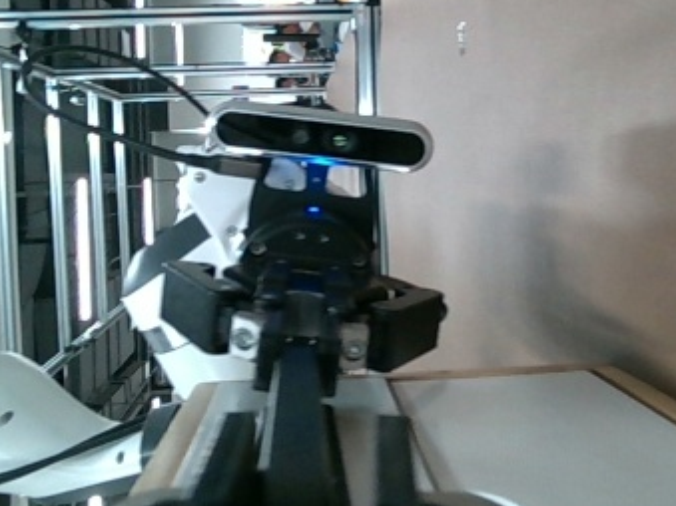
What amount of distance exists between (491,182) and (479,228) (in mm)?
61

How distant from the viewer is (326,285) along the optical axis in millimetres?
304

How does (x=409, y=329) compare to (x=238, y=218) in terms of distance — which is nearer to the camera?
(x=409, y=329)

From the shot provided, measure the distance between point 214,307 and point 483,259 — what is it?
372 millimetres

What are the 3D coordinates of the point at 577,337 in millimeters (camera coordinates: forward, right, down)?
(437, 136, 48)

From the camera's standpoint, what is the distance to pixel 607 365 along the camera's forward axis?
38.7 cm

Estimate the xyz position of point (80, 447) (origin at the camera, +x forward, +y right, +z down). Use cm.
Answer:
(56.5, -18.1, 13.6)

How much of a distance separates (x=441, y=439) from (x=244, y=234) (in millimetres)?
123

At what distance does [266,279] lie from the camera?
308 millimetres

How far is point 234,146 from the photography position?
333 mm

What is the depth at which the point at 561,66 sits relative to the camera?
0.435 m

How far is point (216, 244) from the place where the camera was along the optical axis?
404 mm

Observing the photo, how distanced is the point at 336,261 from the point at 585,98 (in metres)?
0.175

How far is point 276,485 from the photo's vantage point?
14.8cm

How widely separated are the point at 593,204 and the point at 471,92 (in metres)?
0.295

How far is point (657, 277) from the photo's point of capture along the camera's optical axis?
1.084 ft

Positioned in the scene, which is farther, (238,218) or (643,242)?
(238,218)

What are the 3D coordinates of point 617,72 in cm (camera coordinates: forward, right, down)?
(35.6, 13.3, -8.6)

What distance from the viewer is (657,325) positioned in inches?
13.14

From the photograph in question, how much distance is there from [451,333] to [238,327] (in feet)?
1.786

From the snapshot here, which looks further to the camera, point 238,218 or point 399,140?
point 238,218
